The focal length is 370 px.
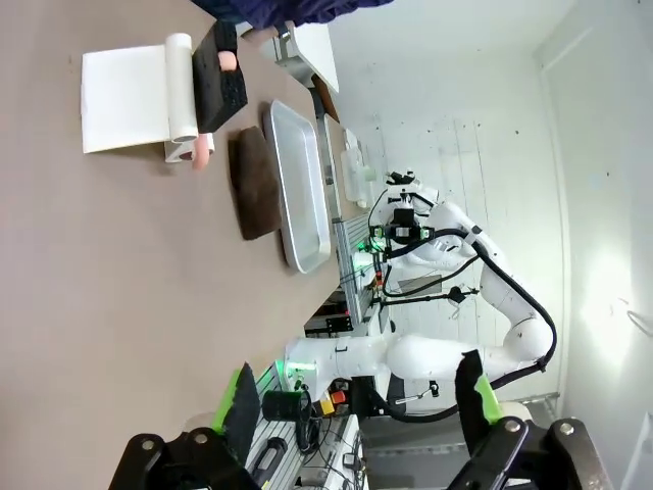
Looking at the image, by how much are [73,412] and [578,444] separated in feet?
1.078

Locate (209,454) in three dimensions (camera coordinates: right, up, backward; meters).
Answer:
(-0.032, -0.055, -0.086)

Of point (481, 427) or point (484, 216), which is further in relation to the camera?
point (484, 216)

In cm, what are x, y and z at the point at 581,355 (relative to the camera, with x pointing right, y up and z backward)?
(248.1, -102.7, -291.6)

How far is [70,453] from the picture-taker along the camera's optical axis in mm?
216

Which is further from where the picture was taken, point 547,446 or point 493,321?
point 493,321

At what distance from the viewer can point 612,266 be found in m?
2.246

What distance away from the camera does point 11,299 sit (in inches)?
7.76

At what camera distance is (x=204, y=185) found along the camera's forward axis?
480mm

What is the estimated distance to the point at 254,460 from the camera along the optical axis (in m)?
0.749

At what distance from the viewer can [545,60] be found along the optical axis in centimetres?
281.3

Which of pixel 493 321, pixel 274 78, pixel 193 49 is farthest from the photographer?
pixel 493 321

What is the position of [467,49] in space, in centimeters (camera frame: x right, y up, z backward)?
(138.6, 197.7, -309.2)

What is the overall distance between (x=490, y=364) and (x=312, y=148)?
0.720 m

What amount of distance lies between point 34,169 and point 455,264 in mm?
2016

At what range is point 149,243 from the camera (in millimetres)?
363

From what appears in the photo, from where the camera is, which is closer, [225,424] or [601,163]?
[225,424]

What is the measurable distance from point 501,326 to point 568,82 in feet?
8.266

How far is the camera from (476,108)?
133.60 inches

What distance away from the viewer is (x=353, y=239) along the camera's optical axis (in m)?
2.259

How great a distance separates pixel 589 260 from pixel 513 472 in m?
3.464

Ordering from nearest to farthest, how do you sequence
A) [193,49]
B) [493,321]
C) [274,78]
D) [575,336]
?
1. [193,49]
2. [274,78]
3. [575,336]
4. [493,321]

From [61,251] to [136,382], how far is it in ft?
0.479
